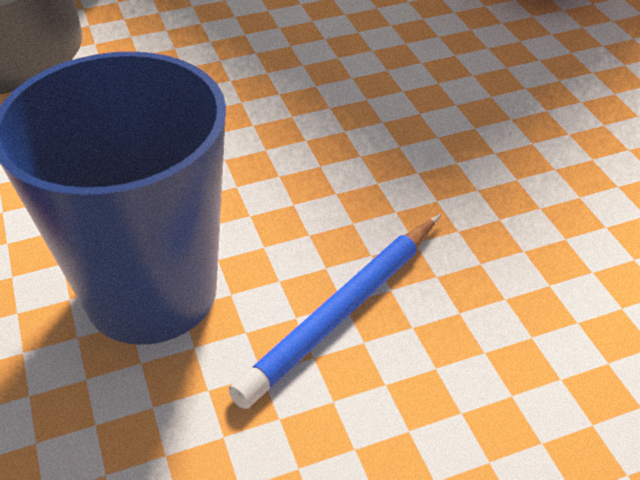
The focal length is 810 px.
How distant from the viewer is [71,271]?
0.918 feet

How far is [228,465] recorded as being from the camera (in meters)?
0.28

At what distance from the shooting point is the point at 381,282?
32.6 centimetres

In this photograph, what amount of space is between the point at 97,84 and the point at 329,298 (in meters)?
0.12

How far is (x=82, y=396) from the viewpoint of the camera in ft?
0.97

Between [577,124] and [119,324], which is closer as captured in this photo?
[119,324]

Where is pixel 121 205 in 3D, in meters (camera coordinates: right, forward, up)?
(-0.060, 0.245, 0.010)

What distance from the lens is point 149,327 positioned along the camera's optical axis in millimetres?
302

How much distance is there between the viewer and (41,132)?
0.29 metres

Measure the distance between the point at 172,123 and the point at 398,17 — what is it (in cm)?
22.0

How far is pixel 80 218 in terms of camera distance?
0.25 meters

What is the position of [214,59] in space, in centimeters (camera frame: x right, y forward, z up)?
(-5.8, 44.7, 10.0)

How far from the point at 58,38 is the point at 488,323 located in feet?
0.90

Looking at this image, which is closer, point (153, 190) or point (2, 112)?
point (153, 190)

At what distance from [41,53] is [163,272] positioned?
0.20 metres

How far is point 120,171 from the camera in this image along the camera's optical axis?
0.32 m

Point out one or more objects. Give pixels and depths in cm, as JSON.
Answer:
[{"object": "cup", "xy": [139, 227], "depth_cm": 25.5}]

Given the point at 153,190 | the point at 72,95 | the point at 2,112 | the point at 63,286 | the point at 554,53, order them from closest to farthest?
the point at 153,190 < the point at 2,112 < the point at 72,95 < the point at 63,286 < the point at 554,53
